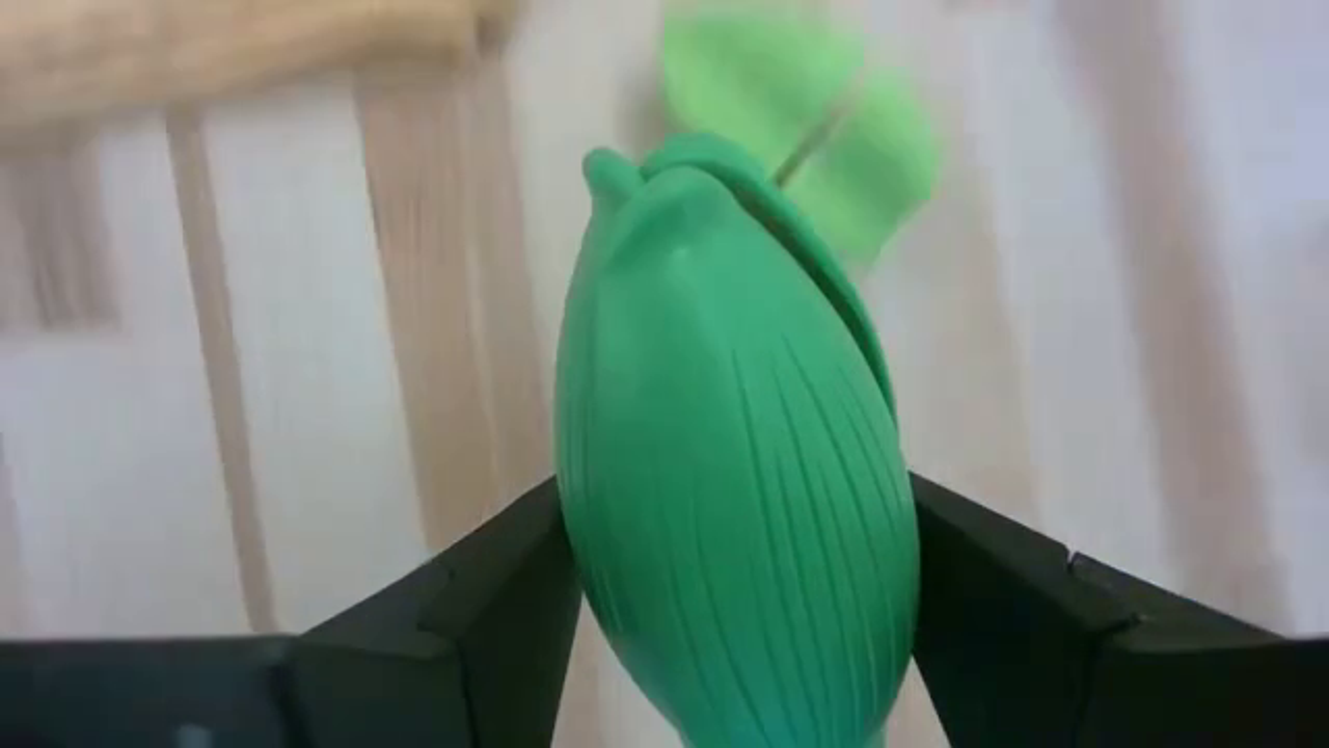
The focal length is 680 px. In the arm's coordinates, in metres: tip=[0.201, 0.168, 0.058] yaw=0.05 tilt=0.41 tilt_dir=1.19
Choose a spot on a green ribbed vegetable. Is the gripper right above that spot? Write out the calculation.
Green ribbed vegetable: pixel (725, 458)
Where the gripper would land: (731, 494)
Offset right in the image ≈ -0.011 m
Offset up in the image ≈ 0.010 m
Image right, in the arm's axes = (cos(yaw), sin(yaw)) = (cos(0.05), sin(0.05)) = (0.999, 0.050)
Image up, in the arm's axes = (-sin(yaw), cos(yaw)) = (-0.050, 0.999)
Move = offset right * image right + offset up * image up = -0.011 * (0.999, 0.050) + 0.010 * (-0.050, 0.999) = (-0.011, 0.009) m
New position = tip + move = (0.201, 0.168) + (-0.011, 0.009) = (0.190, 0.177) m
Length of the move = sqrt((-0.011)^2 + 0.009^2) = 0.014 m
Lined up (within 0.02 m)? 0.014 < 0.02, so yes
